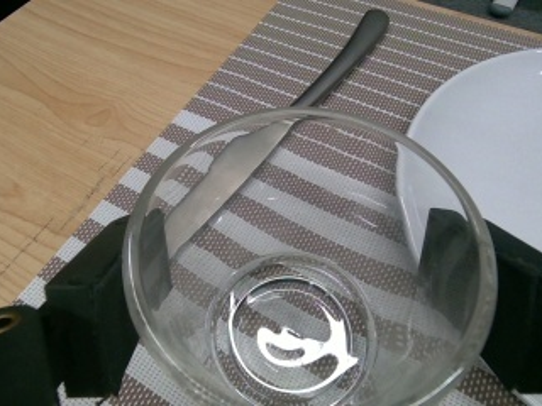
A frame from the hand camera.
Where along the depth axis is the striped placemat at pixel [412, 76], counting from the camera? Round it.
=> 21 centimeters
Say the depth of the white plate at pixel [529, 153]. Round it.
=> 17 centimeters
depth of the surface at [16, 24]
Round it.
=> 26 centimeters
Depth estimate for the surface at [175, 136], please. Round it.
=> 20 centimeters
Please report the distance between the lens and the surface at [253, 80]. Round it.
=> 22 centimeters
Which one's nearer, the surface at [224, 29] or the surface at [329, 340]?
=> the surface at [329, 340]
